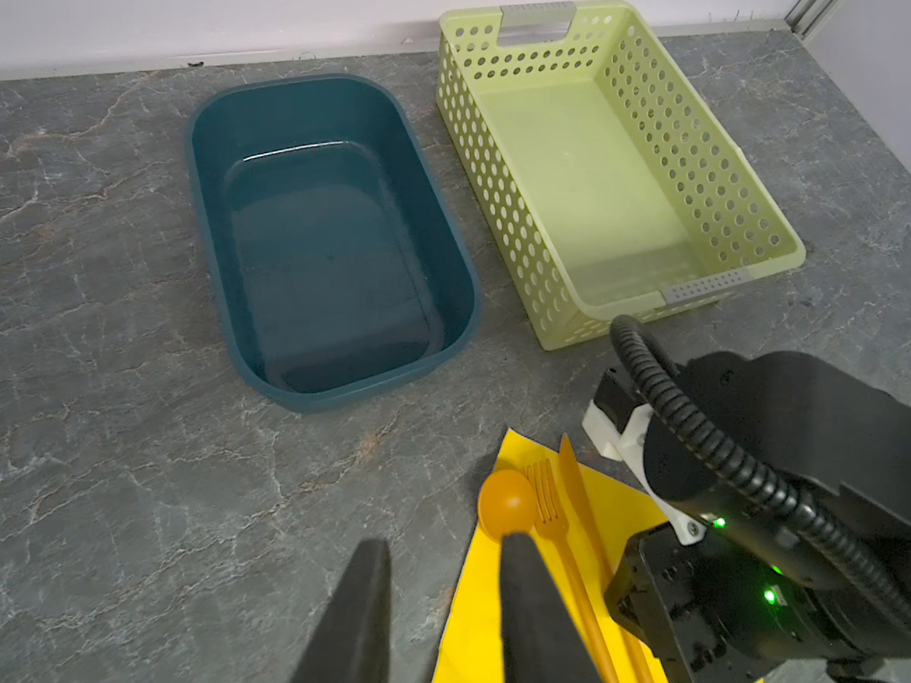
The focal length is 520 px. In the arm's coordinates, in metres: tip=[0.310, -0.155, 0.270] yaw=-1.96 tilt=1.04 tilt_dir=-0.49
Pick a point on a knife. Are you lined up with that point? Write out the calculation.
Knife: at (570, 467)
Spot straight below the gripper: (354, 613)
Gap right in the image ≈ 0.146 m
Gap up in the image ≈ 0.082 m
Image right, in the arm's axes = (cos(yaw), sin(yaw)) = (cos(-1.96), sin(-1.96)) = (-0.379, -0.925)
Image up, in the arm's axes = (-sin(yaw), cos(yaw)) = (0.925, -0.379)
Move = gap right · image right + gap up · image up = 0.146 · (-0.379, -0.925) + 0.082 · (0.925, -0.379) = (0.021, -0.166) m
Goal = tip + move = (0.310, -0.155) + (0.021, -0.166) = (0.331, -0.321) m
Length of the move = √(0.021² + (-0.166)²) = 0.167 m
Lined up (within 0.02 m)? 0.167 ≥ 0.02, so no
